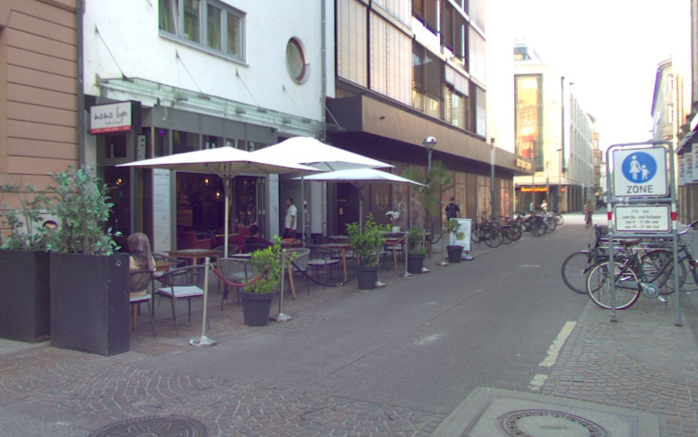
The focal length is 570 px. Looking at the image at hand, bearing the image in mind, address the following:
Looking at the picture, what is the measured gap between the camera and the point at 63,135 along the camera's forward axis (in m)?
9.12

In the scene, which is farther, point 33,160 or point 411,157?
point 411,157

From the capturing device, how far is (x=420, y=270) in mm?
12926

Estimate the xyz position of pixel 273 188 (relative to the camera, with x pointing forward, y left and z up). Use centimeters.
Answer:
(1482, 197, 78)

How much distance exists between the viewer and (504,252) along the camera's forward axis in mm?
19386

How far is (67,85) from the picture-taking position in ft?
30.0

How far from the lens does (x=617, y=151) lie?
283 inches

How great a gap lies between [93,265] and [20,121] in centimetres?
414

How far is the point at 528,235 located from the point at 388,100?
39.9ft

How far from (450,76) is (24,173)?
2317 centimetres

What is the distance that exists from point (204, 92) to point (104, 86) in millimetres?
2698

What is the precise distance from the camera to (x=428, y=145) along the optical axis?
60.6ft

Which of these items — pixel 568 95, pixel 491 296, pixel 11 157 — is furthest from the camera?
pixel 568 95

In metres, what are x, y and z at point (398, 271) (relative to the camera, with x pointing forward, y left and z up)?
(13.13, -1.12, -1.17)

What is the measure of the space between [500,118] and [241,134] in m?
28.8

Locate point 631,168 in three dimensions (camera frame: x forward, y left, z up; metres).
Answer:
(7.16, -3.46, 0.60)

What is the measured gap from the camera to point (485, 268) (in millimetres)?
14593

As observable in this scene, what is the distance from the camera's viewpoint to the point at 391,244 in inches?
454

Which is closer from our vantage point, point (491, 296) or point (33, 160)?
point (33, 160)

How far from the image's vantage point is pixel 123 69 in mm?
10234

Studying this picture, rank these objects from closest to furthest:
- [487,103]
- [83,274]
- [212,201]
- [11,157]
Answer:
[83,274] → [11,157] → [212,201] → [487,103]

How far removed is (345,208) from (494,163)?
10.4 meters

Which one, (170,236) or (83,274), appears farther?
(170,236)
